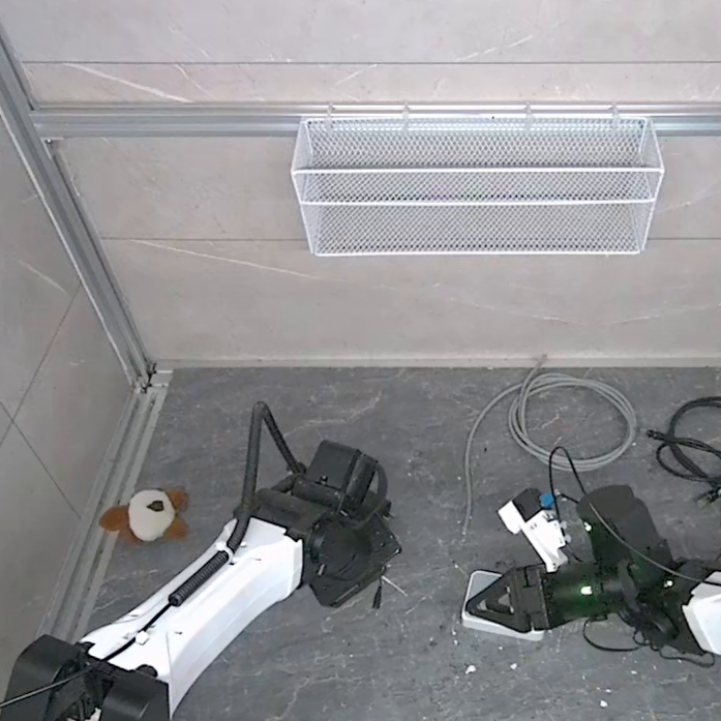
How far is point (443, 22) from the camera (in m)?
0.86
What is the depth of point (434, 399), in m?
1.20
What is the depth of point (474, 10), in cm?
85.5
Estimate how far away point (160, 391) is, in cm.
122.0
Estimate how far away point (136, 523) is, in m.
1.01
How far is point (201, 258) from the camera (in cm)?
111.3
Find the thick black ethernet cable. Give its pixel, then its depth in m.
(718, 441), 1.131 m
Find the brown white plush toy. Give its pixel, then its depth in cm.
(150, 515), 101.4 cm
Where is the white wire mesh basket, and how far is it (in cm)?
(340, 167), 94.1 cm
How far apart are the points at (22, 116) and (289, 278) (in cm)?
38.7
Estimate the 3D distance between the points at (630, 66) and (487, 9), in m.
0.18
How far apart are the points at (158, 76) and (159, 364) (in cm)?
49.1
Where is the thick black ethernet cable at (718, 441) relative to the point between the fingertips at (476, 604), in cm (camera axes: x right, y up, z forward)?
36.7, 17.9, 28.5
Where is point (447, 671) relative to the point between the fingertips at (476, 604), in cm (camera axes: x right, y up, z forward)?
-3.4, -9.5, 6.1
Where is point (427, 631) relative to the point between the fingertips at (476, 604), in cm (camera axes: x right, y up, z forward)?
-5.9, -5.5, 9.2
